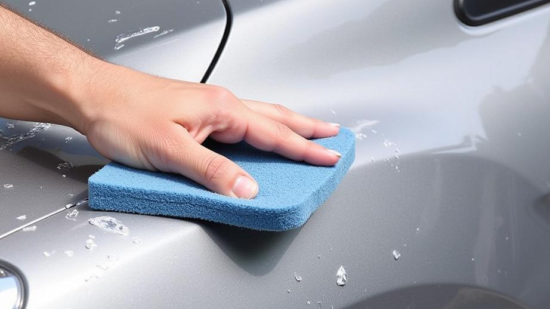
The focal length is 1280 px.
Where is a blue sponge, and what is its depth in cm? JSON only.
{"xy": [202, 203], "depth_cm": 83.2}
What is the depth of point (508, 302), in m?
1.004
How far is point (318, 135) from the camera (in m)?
0.925
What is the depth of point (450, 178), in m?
0.966
